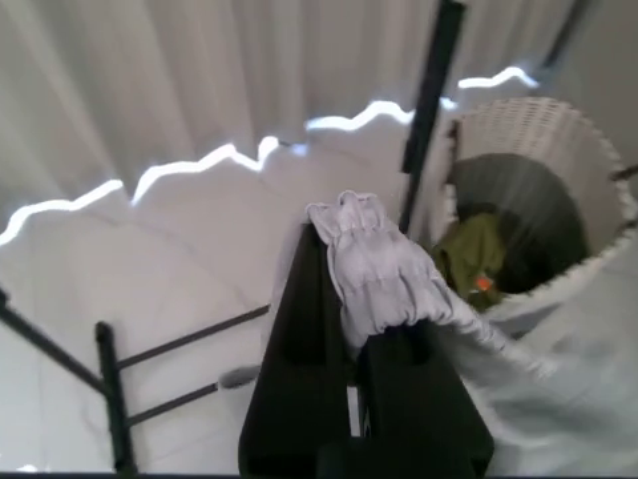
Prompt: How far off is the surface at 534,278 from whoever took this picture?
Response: 105.0cm

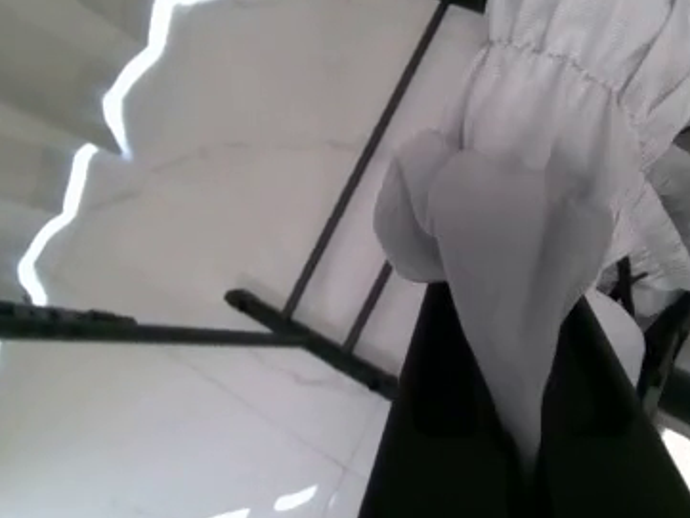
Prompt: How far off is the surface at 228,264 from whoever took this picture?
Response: 129.0cm

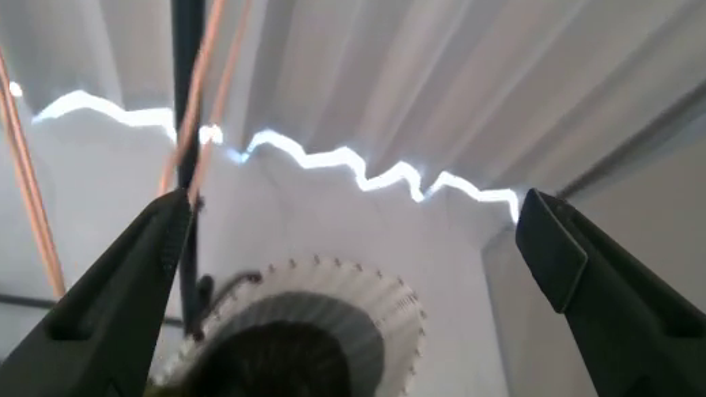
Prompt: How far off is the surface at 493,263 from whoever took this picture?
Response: 140.8cm

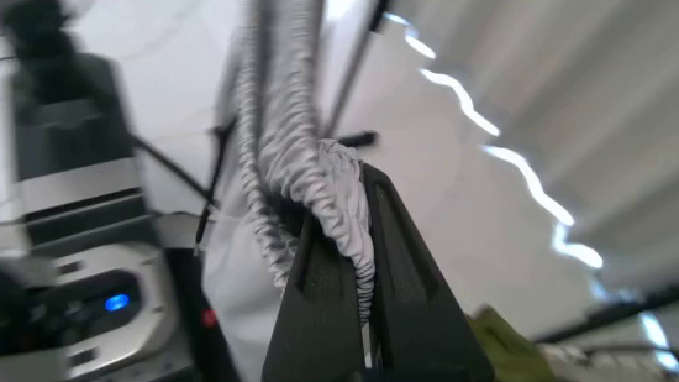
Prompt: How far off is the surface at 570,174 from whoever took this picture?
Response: 130.1cm

